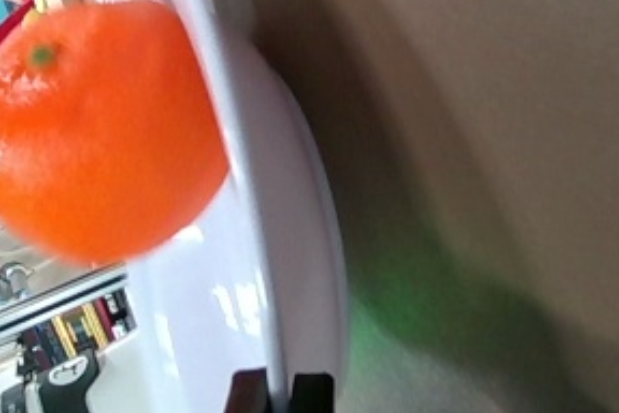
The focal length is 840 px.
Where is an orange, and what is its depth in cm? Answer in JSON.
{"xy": [89, 145], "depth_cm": 17.2}
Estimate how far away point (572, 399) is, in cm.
14.4
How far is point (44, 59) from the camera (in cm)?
17.7
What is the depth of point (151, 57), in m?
0.177
